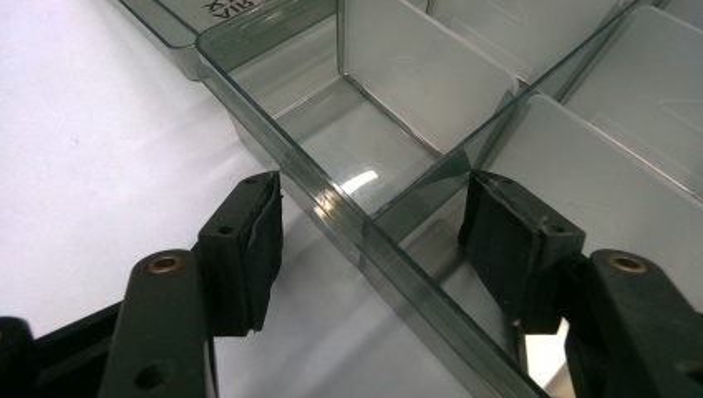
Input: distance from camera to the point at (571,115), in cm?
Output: roughly 7.6 centimetres
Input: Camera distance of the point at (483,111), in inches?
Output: roughly 3.7 inches
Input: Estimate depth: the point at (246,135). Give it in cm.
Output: roughly 11.9 centimetres
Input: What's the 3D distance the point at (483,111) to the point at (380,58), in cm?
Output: roughly 3.9 centimetres
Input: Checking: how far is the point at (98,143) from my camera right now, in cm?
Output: roughly 12.4 centimetres
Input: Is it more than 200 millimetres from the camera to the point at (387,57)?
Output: no
